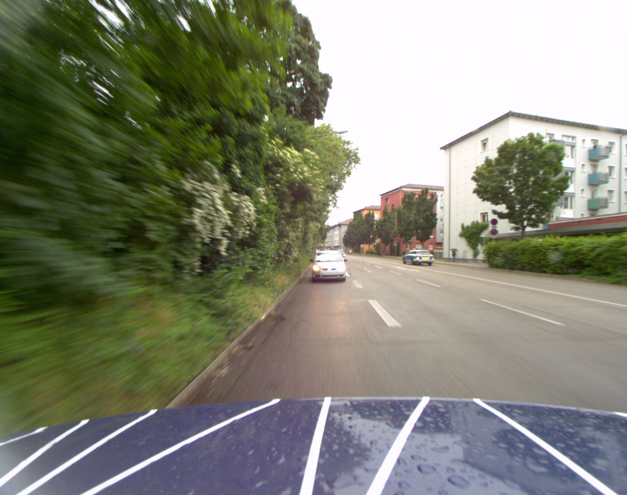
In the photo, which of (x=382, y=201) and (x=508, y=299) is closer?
(x=508, y=299)

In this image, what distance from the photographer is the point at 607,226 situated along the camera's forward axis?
16378mm

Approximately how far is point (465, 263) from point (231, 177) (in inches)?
1261

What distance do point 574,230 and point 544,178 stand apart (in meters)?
4.02

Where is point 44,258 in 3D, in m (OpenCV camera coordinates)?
(-2.31, 0.10, 2.63)

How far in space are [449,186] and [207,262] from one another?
37782mm

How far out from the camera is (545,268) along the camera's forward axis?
17.9 metres

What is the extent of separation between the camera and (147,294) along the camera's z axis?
4165mm

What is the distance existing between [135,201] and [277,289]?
6.10 m

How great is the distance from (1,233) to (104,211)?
2.46ft

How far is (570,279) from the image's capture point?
602 inches

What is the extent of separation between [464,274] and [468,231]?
63.8 ft

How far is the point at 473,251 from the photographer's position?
33263 mm

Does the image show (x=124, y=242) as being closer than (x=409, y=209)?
Yes

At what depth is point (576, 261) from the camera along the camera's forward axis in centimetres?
1549

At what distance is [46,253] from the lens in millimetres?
2757

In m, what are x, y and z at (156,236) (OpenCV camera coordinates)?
(-2.20, -0.15, 4.22)

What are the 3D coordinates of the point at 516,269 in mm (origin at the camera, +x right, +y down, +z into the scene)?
(15767, 1727, 21731)

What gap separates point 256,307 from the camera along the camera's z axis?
717 centimetres

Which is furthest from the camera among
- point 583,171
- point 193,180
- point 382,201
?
point 382,201

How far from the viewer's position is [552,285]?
12.1 m

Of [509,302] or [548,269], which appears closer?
[509,302]

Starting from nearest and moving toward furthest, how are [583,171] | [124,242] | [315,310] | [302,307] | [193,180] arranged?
[124,242]
[193,180]
[315,310]
[302,307]
[583,171]
